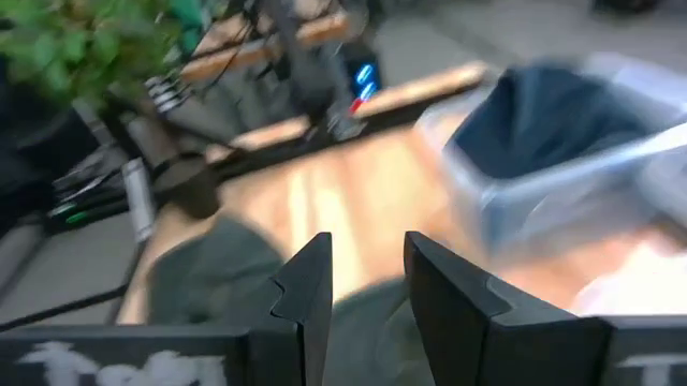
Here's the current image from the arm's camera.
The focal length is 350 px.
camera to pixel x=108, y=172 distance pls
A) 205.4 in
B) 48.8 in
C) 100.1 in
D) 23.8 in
C) 100.1 in
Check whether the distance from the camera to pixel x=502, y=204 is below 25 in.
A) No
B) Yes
B) Yes
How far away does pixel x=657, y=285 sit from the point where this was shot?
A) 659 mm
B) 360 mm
B) 360 mm
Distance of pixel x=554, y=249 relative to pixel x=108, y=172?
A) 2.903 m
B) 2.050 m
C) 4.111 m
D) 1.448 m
A) 2.903 m
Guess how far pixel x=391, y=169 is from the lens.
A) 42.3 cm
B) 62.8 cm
B) 62.8 cm
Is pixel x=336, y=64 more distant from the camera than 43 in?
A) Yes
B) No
A) Yes
